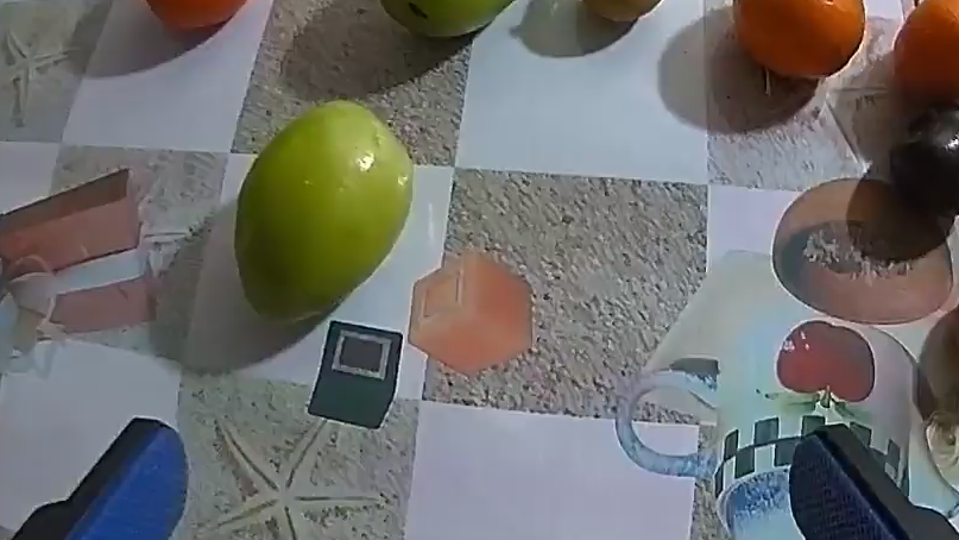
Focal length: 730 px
- If the arm reached for the image centre instead of the large green fruit near [327, 192], which way would it be off from the large green fruit near [327, 192], right or left?
= right
- Would the large green fruit near [327, 192] mostly fit inside a crop of the image's right half?
= no
